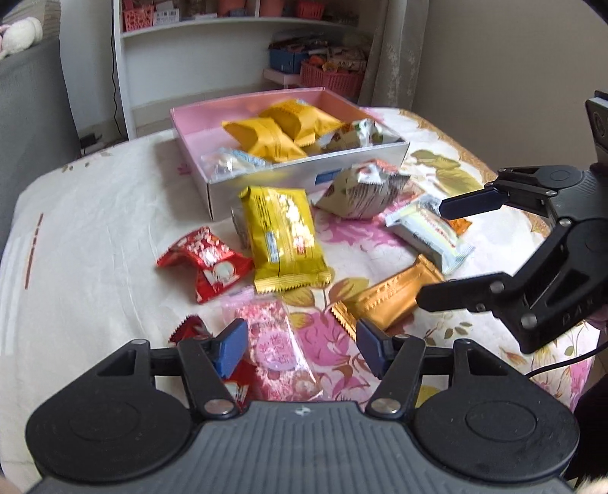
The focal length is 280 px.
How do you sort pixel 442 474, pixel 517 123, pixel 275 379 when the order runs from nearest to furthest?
pixel 442 474 < pixel 275 379 < pixel 517 123

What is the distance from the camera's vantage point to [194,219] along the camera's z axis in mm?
253

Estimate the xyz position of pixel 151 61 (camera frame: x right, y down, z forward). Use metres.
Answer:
(-0.596, -0.784, 0.804)

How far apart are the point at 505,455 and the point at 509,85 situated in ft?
3.432

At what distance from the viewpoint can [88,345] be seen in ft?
0.530

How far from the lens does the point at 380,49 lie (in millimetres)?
737

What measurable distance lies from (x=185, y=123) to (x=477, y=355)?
40.2cm

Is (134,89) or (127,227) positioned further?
(134,89)

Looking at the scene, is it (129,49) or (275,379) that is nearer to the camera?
(275,379)

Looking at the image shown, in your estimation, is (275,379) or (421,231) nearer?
(275,379)

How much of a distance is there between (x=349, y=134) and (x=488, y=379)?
29.9 cm

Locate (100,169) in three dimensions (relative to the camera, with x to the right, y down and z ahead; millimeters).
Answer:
(-261, -116, 287)

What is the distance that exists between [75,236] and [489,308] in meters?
0.339

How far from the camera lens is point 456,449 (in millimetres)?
41

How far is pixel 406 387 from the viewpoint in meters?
0.066

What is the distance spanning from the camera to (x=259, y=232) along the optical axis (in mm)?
212

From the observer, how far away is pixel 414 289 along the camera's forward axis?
212 mm

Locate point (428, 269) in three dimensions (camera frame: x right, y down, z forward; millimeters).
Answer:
(112, 10, 230)

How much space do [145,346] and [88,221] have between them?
23.3 centimetres

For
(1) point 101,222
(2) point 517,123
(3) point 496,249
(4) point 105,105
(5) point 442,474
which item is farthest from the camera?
(4) point 105,105

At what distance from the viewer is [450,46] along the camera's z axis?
27.50 inches

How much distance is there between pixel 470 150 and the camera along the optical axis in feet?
2.843

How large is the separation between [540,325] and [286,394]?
0.132 metres
